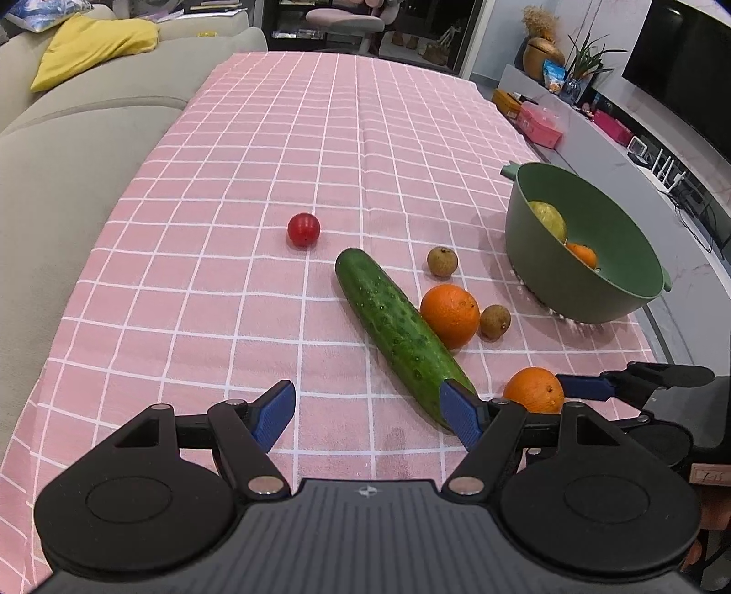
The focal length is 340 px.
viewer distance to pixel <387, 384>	0.233 m.
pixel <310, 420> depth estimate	0.208 m.
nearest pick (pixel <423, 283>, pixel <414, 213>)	Pixel <423, 283>.
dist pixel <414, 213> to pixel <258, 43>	1.319 m.
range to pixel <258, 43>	1.055 m.
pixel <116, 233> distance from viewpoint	0.266 m.
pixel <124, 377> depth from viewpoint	0.194 m.
